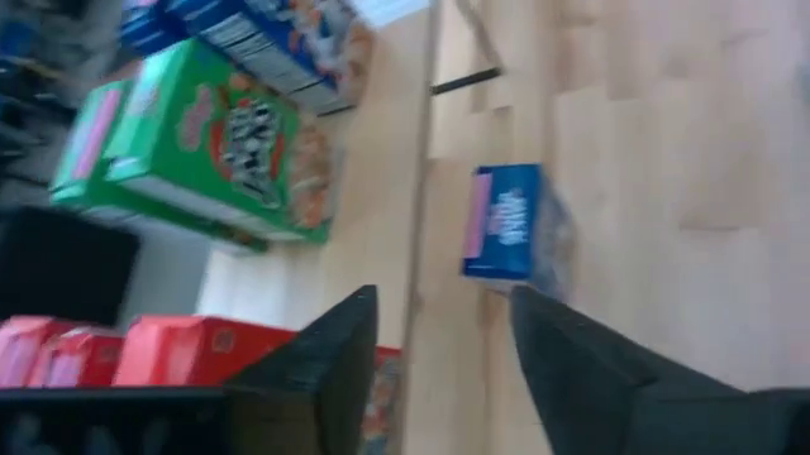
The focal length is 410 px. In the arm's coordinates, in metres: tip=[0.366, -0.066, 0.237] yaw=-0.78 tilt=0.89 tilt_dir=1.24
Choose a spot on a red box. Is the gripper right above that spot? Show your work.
Red box: pixel (77, 360)
Going straight down, the gripper lands at: (578, 374)
Offset right in the image ~ -0.144 m
Offset up in the image ~ -0.008 m, ignoring height (the point only appears above the landing spot because of the viewpoint)
Image right, in the arm's axes = (cos(yaw), sin(yaw)) = (cos(-0.78), sin(-0.78)) = (0.711, -0.703)
Image up, in the arm's axes = (-sin(yaw), cos(yaw)) = (0.703, 0.711)
Move = offset right * image right + offset up * image up = -0.144 * (0.711, -0.703) + (-0.008) * (0.703, 0.711) = (-0.108, 0.096) m
Target = tip + move = (0.366, -0.066) + (-0.108, 0.096) = (0.258, 0.030) m
Length of the move = sqrt((-0.108)**2 + 0.096**2) = 0.144 m
Lined up (within 0.02 m)? 0.144 >= 0.02, so no
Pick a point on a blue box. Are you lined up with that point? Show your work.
Blue box: pixel (519, 239)
Going straight down, the gripper lands at: (578, 374)
Offset right in the image ~ -0.004 m
Offset up in the image ~ 0.064 m
Image right, in the arm's axes = (cos(yaw), sin(yaw)) = (cos(-0.78), sin(-0.78)) = (0.711, -0.703)
Image up, in the arm's axes = (-sin(yaw), cos(yaw)) = (0.703, 0.711)
Move = offset right * image right + offset up * image up = -0.004 * (0.711, -0.703) + 0.064 * (0.703, 0.711) = (0.042, 0.048) m
Target = tip + move = (0.366, -0.066) + (0.042, 0.048) = (0.408, -0.018) m
Length of the move = sqrt(0.042**2 + 0.048**2) = 0.064 m
Lined up (within 0.02 m)? 0.064 >= 0.02, so no
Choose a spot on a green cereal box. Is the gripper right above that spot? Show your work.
Green cereal box: pixel (223, 156)
Going straight down, the gripper lands at: (578, 374)
Offset right in the image ~ -0.127 m
Offset up in the image ~ 0.097 m
Image right, in the arm's axes = (cos(yaw), sin(yaw)) = (cos(-0.78), sin(-0.78)) = (0.711, -0.703)
Image up, in the arm's axes = (-sin(yaw), cos(yaw)) = (0.703, 0.711)
Move = offset right * image right + offset up * image up = -0.127 * (0.711, -0.703) + 0.097 * (0.703, 0.711) = (-0.022, 0.158) m
Target = tip + move = (0.366, -0.066) + (-0.022, 0.158) = (0.344, 0.092) m
Length of the move = sqrt((-0.022)**2 + 0.158**2) = 0.160 m
Lined up (within 0.02 m)? 0.160 >= 0.02, so no
